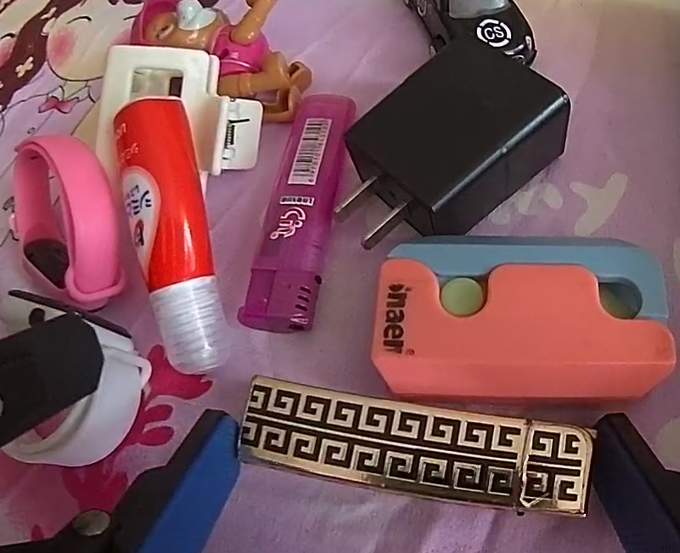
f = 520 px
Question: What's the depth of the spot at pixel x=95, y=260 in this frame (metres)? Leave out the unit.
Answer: 0.139

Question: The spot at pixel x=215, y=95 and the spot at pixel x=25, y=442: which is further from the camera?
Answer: spot at pixel x=215, y=95

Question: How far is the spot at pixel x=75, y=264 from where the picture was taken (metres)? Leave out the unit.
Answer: 0.136

